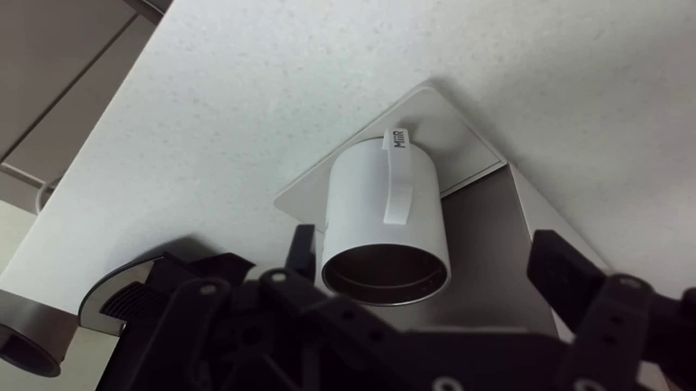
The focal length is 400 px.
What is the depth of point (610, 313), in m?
0.09
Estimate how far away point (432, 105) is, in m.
0.27
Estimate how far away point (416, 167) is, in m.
0.28
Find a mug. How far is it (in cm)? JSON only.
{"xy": [385, 257], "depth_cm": 29.8}
